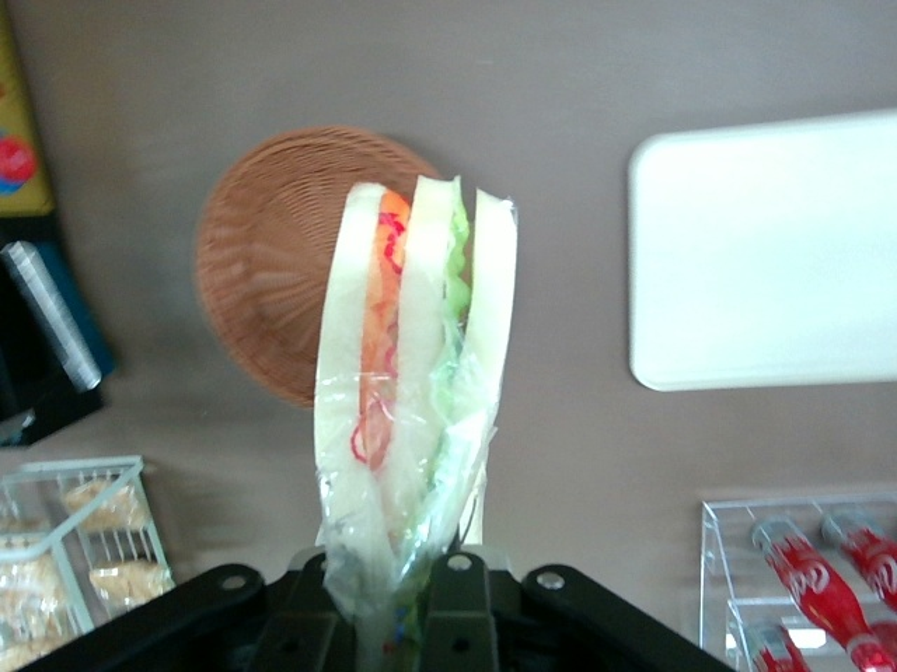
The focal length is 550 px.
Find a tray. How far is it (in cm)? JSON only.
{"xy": [764, 251], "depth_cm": 55.1}
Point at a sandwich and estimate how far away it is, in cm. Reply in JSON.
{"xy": [415, 406], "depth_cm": 13.3}
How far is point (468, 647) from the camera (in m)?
0.084
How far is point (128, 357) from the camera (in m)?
0.655
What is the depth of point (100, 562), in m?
0.743
